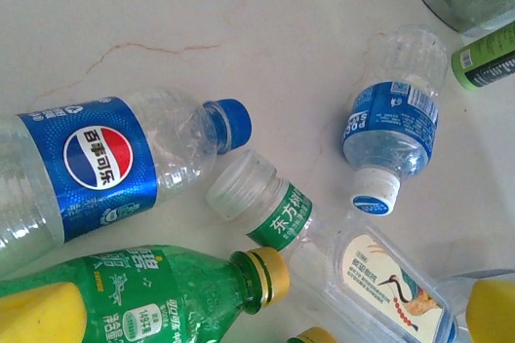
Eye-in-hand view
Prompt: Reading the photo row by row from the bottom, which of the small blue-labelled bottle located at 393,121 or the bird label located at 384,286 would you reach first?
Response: the bird label

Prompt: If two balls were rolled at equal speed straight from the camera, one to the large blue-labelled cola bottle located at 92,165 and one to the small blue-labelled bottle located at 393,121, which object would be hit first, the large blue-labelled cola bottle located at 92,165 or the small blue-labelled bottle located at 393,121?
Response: the large blue-labelled cola bottle

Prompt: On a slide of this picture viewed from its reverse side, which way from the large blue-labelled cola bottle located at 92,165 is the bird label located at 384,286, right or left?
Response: left

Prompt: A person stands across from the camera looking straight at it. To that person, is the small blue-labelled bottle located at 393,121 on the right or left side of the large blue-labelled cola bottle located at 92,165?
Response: left

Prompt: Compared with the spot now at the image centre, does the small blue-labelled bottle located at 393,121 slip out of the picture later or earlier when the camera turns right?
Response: later

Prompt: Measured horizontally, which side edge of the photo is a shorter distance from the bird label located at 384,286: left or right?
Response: right

